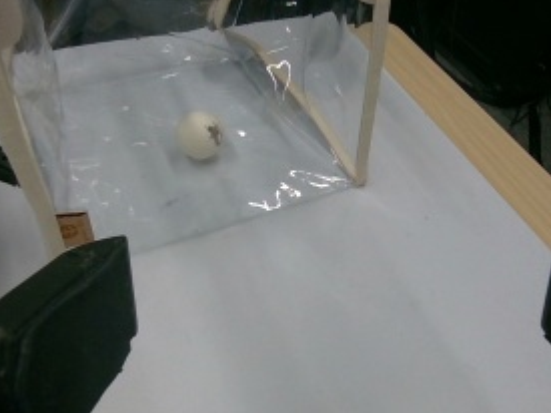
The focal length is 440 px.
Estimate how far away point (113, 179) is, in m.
0.351
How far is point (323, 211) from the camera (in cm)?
35.9
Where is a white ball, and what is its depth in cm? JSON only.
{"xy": [201, 131], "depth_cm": 35.9}
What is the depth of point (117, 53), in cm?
44.4
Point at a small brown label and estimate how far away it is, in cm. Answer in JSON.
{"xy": [77, 229], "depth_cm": 26.8}
